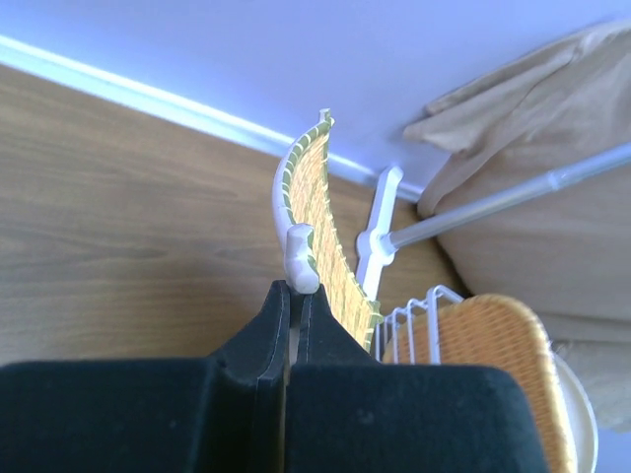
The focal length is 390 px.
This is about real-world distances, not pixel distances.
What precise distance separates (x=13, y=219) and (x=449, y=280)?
2.165 feet

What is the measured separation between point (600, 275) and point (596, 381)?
13.5cm

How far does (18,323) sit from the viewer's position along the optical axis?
10.29 inches

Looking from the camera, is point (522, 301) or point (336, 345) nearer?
point (336, 345)

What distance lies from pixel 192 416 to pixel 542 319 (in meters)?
0.656

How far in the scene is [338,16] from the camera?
368 millimetres

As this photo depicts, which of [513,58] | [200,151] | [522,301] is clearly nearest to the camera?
[200,151]

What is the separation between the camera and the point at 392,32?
1.306 ft

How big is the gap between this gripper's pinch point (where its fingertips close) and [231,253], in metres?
0.270

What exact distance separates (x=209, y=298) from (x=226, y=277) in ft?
0.097

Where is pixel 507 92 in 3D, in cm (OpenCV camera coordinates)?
(23.7, -18.7, 48.0)

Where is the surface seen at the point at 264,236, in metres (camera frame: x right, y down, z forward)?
(-0.062, -0.005, 0.446)

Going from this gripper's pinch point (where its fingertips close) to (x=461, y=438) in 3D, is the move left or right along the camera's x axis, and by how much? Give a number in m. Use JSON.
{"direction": "right", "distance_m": 0.018}

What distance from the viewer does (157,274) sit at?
0.342m

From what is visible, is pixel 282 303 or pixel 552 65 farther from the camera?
pixel 552 65

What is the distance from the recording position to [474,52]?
44.9cm

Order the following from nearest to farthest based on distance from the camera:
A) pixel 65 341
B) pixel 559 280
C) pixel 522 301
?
pixel 65 341 < pixel 559 280 < pixel 522 301

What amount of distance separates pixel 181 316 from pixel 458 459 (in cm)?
34.6

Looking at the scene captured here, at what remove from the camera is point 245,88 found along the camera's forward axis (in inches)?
17.19

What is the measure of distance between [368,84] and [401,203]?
0.910 ft

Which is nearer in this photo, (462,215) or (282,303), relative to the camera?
(282,303)

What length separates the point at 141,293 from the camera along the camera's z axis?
1.072ft

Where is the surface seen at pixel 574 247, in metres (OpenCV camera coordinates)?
(0.345, 0.009, 0.515)

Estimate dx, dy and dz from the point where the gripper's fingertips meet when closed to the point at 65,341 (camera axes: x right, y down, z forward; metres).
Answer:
(-0.177, 0.054, 0.128)

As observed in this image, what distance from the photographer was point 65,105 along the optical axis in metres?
0.334

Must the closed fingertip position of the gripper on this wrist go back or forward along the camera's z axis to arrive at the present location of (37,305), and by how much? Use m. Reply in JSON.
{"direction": "forward", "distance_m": 0.123}

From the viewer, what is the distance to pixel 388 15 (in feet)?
1.237
